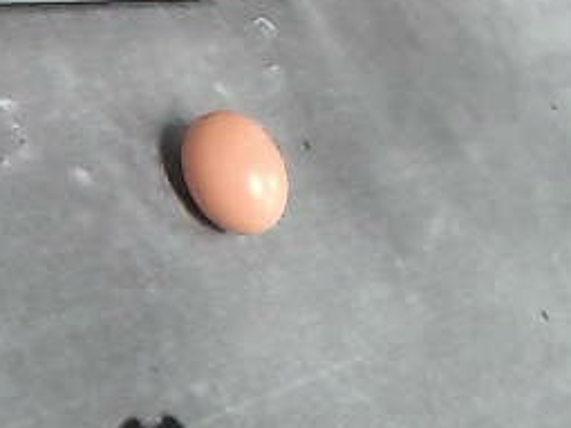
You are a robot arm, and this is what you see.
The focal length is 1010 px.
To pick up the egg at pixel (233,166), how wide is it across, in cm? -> 4.5 centimetres.
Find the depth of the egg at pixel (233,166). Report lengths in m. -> 0.448 metres.
